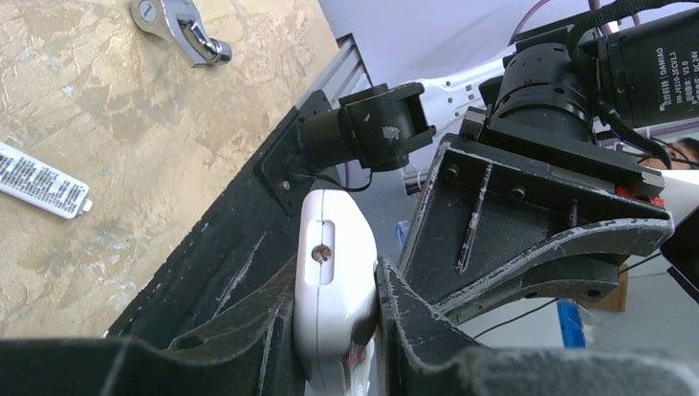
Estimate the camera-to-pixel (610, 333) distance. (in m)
Around 2.526 meters
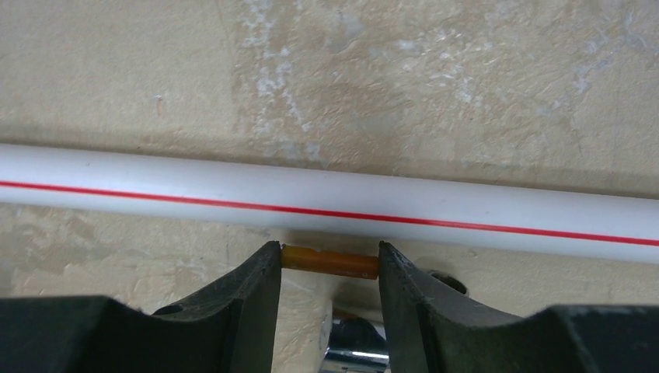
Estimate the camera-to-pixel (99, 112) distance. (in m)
Around 0.146 meters
